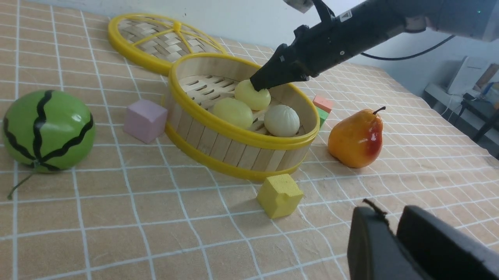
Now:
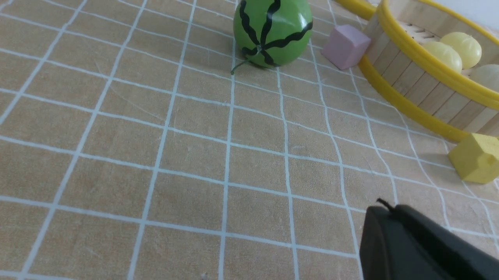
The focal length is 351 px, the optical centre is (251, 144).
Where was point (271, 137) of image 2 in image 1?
[68, 255]
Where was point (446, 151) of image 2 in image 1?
[255, 194]
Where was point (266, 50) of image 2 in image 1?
[46, 162]
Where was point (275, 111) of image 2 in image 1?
[71, 222]
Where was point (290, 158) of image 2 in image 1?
[93, 272]
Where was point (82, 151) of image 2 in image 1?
out of view
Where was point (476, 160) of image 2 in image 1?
[274, 200]
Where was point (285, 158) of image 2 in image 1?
[87, 273]
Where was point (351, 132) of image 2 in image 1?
[160, 212]
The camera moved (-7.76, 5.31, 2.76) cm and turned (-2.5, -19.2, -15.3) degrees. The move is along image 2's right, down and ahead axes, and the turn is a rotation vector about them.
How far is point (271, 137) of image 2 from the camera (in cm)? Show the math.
Match in image 1: (68, 255)
Lens distortion: small
With the camera's turn undone = (68, 255) rotated by (2.5, 19.2, 15.3) degrees = (182, 196)
Parallax in x = 182 - 271 = -89 px
Pixels from centre = 182 - 251 = -69 px
Depth = (focal length · move right - pixels from centre · move ahead) / parallax = (351 · (-7.76) - (-69) · 2.76) / (-89) = (-2723.76 - (-190.44)) / (-89) = -2533.32 / (-89) = 28.5 cm
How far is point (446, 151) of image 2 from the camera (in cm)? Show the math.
Match in image 1: (255, 194)
Lens distortion: small
With the camera's turn undone = (255, 194) rotated by (2.5, 19.2, 15.3) degrees = (363, 196)
Parallax in x = 363 - 446 = -83 px
Pixels from centre = 363 - 251 = 112 px
Depth = (focal length · move right - pixels from centre · move ahead) / parallax = (351 · (-7.76) - 112 · 2.76) / (-83) = (-2723.76 - 309.12) / (-83) = -3032.88 / (-83) = 36.5 cm
